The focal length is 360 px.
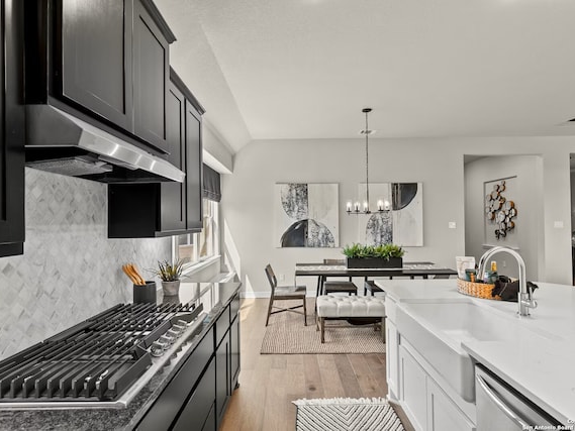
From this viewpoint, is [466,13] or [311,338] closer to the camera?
[466,13]

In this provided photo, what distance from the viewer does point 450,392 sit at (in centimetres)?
154

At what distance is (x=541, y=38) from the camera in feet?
9.54

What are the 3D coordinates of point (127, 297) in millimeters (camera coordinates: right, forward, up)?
(-1034, 2333, -529)

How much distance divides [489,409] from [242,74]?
3.29 metres

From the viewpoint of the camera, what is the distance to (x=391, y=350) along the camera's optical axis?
2489 mm

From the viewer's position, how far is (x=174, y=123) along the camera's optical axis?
2182 mm

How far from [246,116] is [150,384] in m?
4.30

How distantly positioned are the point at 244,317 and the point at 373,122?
3399mm

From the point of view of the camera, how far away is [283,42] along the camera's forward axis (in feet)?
9.55

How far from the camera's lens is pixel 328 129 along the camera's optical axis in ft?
18.7

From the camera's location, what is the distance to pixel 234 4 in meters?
2.38

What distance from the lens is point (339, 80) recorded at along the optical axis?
12.2 feet

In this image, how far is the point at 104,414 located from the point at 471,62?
148 inches

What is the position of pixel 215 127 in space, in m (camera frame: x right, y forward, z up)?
(-0.95, 4.79, 1.17)

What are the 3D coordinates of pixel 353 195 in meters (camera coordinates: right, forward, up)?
(1.16, 6.39, 0.36)

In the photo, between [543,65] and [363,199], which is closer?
[543,65]

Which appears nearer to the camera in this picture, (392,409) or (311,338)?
(392,409)

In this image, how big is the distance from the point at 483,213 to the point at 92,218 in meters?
8.37

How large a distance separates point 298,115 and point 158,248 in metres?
2.83

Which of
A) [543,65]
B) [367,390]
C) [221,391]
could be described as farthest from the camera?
[543,65]

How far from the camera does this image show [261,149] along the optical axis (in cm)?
642

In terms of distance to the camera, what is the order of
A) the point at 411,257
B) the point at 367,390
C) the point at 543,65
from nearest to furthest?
the point at 367,390 → the point at 543,65 → the point at 411,257
